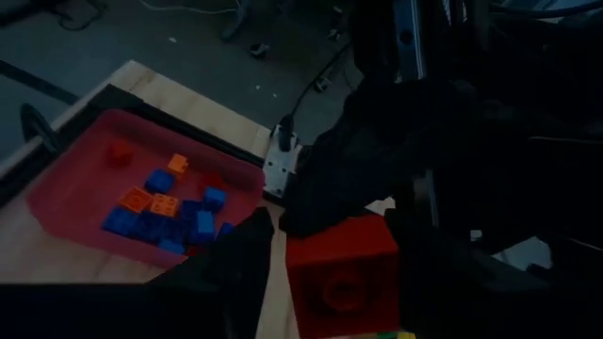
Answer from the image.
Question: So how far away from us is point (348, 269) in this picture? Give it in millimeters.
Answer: About 89 mm.

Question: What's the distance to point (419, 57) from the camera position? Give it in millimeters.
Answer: About 130 mm.

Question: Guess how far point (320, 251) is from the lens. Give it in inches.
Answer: About 3.6 in.

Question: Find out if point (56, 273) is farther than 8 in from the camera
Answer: Yes.

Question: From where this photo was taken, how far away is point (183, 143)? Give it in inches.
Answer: About 19.0 in.

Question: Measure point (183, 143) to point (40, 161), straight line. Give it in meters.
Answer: About 0.183 m.

